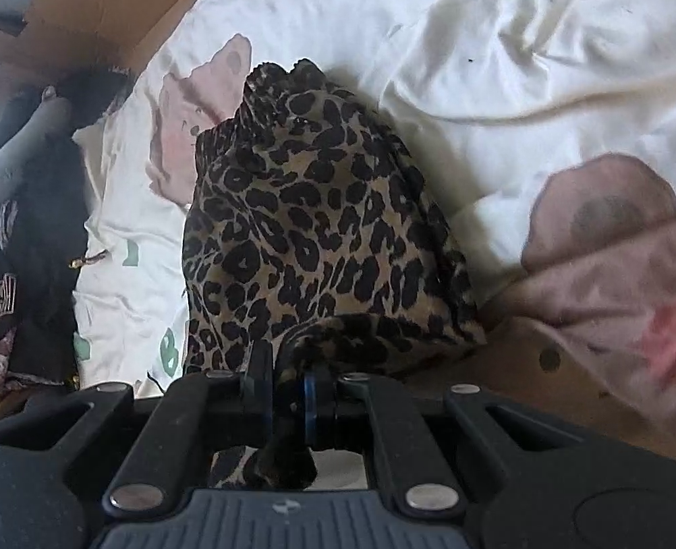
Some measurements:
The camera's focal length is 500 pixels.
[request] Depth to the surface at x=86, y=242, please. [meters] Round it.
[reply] 0.71 m
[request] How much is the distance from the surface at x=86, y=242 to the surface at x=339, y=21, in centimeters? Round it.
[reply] 55 cm
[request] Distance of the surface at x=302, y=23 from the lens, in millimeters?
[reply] 392 mm
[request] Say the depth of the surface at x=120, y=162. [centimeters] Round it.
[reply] 67 cm
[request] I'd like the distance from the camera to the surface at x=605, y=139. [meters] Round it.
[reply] 0.20 m
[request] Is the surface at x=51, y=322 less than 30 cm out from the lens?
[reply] no
